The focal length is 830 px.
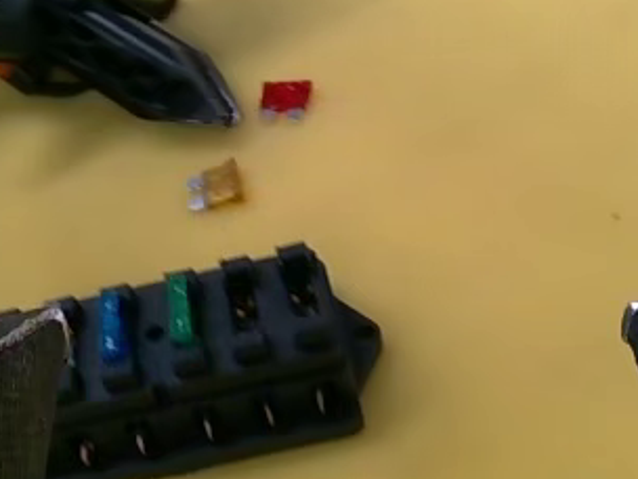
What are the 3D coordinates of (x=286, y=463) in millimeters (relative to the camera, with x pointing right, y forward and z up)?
(-8, 209, -57)

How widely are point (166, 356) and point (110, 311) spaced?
0.018m

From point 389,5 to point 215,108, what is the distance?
0.094m

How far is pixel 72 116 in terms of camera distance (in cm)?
32.2

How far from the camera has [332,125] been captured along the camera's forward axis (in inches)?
11.65

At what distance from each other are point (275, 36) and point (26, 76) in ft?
0.334

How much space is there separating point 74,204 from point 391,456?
0.147 meters

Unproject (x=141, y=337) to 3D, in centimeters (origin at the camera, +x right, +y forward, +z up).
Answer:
(-4.4, 20.4, -2.4)

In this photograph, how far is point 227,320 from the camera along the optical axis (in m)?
0.206

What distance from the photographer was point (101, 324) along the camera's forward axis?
0.200 meters

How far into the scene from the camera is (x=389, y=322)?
0.233 metres

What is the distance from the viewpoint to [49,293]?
0.848ft

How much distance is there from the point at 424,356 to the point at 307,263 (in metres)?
0.041

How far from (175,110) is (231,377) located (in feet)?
0.444

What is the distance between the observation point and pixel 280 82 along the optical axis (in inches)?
12.18

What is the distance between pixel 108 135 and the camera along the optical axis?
0.310 metres

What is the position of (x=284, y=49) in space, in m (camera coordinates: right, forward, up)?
(-0.014, 0.332, 0.076)

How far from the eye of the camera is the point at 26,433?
0.086 m
